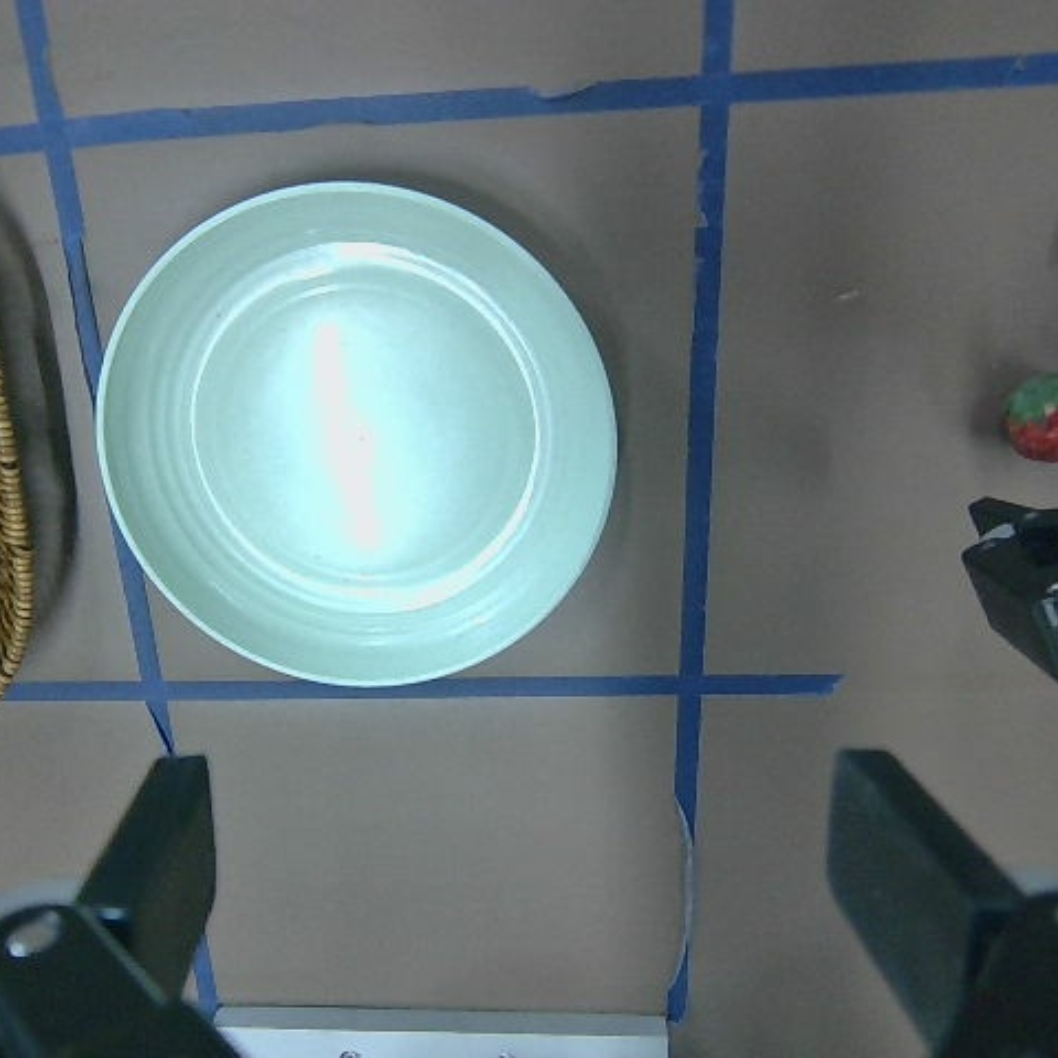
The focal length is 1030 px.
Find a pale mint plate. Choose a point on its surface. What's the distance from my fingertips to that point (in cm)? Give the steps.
Where the fingertips would meet: at (518, 776), depth: about 15.9 cm
Pale mint plate: at (355, 408), depth: about 40.0 cm
Ahead = object depth - fingertip depth = 40.0 - 15.9 = 24.1 cm
Right of the fingertips: about -4.6 cm
Down from the fingertips: about -8.4 cm
Straight-line distance = sqrt(ahead^2 + right^2 + down^2) = sqrt(24.1^2 + (-4.6)^2 + (-8.4)^2) = 25.9 cm
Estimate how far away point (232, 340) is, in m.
0.392
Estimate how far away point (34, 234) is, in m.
0.391
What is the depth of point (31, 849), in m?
0.505
